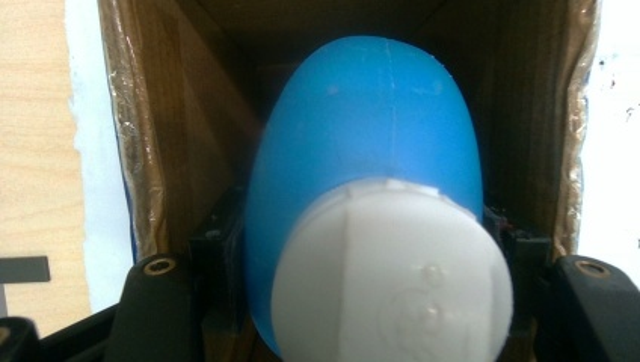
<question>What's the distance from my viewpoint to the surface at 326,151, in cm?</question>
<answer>Somewhere near 7.1 centimeters.</answer>
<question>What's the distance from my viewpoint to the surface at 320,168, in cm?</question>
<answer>Somewhere near 7.1 centimeters.</answer>
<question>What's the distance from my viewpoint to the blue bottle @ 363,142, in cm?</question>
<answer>Somewhere near 7.0 centimeters.</answer>
